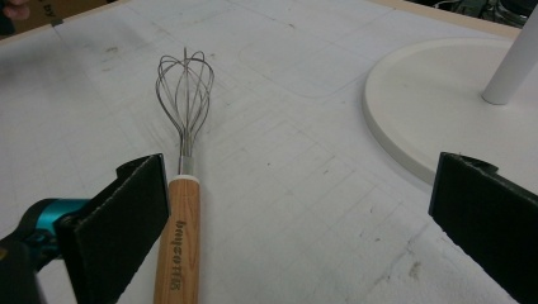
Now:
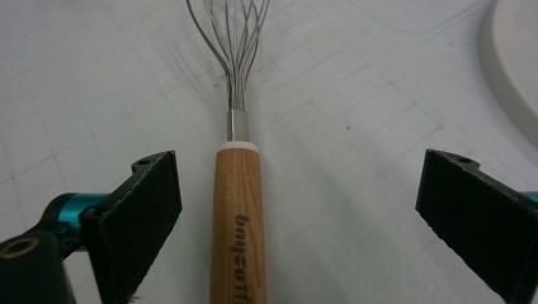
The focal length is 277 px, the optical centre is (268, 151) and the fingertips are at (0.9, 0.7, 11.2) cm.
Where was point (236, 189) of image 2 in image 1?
[178, 204]
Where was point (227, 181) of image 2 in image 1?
[173, 199]
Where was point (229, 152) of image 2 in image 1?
[175, 182]
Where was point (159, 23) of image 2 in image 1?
[138, 107]
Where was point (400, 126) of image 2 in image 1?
[305, 158]
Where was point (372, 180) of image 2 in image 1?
[283, 196]
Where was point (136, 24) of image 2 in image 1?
[123, 110]
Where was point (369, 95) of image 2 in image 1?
[285, 141]
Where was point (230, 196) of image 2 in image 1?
[174, 209]
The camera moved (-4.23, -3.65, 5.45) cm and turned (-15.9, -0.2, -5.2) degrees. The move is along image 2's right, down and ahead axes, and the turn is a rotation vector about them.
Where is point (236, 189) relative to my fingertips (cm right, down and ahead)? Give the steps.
Match in image 1: (178, 204)
Lens distortion: small
With the camera's turn undone = (178, 204) rotated by (15.9, 0.2, 5.2) degrees = (179, 118)
Parallax in y = 118 − 189 = -71 px
Pixels from centre = 118 − 151 = -33 px
Depth = (focal length × move down − pixels from centre × move ahead) ÷ parallax = (277 × (-3.65) − (-33) × 5.45) ÷ (-71) = (-1011.05 − (-179.85)) ÷ (-71) = -831.2 ÷ (-71) = 11.7 cm
Right of the camera = (x − centre x) × depth ÷ focal length = (236 − 268) × 11.7 ÷ 277 = -1.4 cm
Down from the camera = (y − centre y) × depth ÷ focal length = (189 − 151) × 11.7 ÷ 277 = 1.6 cm
Offset = (right, down, depth) − fingertips = (-1.4, 1.6, 11.7) − (0.9, 0.7, 11.2) = (-2.3, 0.9, 0.5) cm
Between the fingers? maybe
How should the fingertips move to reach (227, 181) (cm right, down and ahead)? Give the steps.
Match in image 1: (173, 199)
Lens distortion: small
With the camera's turn undone = (173, 199) rotated by (15.9, 0.2, 5.2) degrees = (174, 113)
Parallax in y = 113 − 181 = -68 px
Pixels from centre = 113 − 151 = -38 px
Depth = (focal length × move down − pixels from centre × move ahead) ÷ parallax = (277 × (-3.65) − (-38) × 5.45) ÷ (-68) = (-1011.05 − (-207.1)) ÷ (-68) = -803.95 ÷ (-68) = 11.8 cm
Right of the camera = (x − centre x) × depth ÷ focal length = (227 − 268) × 11.8 ÷ 277 = -1.7 cm
Down from the camera = (y − centre y) × depth ÷ focal length = (181 − 151) × 11.8 ÷ 277 = 1.3 cm
Offset = (right, down, depth) − fingertips = (-1.7, 1.3, 11.8) − (0.9, 0.7, 11.2) = (-2.6, 0.6, 0.6) cm
Between the fingers? maybe
